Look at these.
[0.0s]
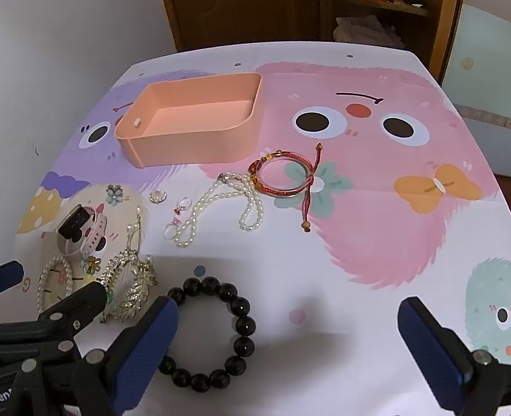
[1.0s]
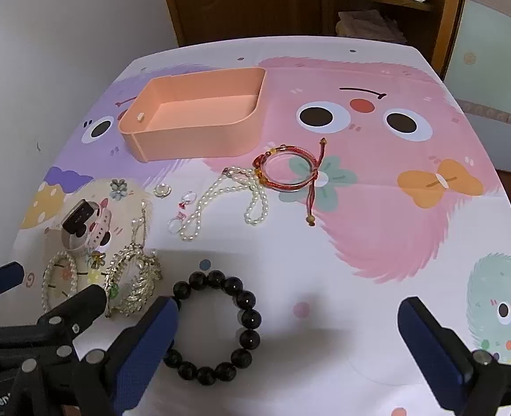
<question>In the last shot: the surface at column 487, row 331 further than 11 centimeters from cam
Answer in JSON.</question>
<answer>{"value": true}</answer>
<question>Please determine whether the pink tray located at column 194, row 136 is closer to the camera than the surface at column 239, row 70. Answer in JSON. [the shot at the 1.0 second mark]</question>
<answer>{"value": true}</answer>
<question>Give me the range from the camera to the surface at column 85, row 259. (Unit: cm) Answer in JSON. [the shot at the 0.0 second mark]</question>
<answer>{"value_cm": 25.3}</answer>
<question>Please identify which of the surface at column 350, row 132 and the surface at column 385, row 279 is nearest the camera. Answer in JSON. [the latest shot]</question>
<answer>{"value": "surface at column 385, row 279"}</answer>
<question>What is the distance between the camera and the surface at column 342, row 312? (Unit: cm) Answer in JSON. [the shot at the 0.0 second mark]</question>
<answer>{"value_cm": 18.9}</answer>
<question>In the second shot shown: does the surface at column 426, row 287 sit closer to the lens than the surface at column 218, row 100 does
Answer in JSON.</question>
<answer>{"value": true}</answer>
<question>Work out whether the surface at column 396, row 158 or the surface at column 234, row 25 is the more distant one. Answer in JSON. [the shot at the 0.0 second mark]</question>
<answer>{"value": "surface at column 234, row 25"}</answer>
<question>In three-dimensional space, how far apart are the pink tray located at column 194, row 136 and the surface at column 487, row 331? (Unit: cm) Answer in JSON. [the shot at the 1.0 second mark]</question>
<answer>{"value_cm": 34.3}</answer>
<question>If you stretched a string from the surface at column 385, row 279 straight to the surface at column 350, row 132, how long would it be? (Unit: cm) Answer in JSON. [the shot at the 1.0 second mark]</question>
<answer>{"value_cm": 18.1}</answer>
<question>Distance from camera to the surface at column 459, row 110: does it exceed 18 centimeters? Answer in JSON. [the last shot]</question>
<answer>{"value": true}</answer>
